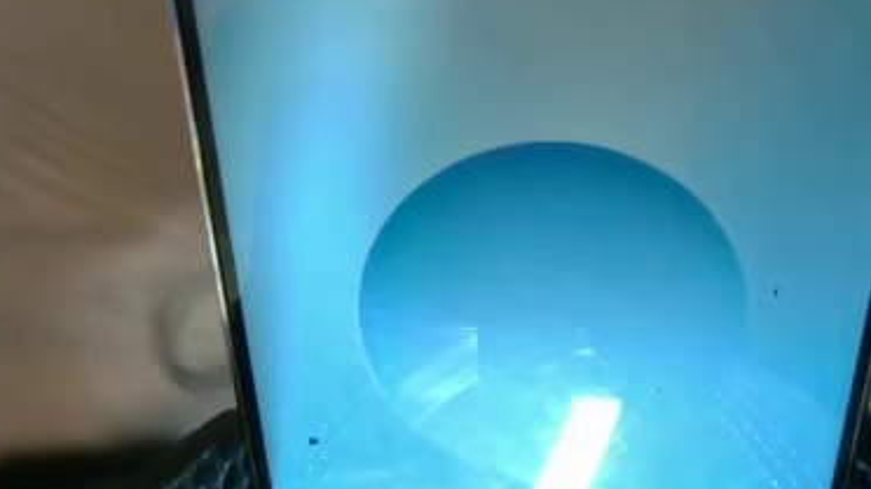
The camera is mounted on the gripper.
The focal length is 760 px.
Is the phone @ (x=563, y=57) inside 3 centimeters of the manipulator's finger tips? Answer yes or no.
No.
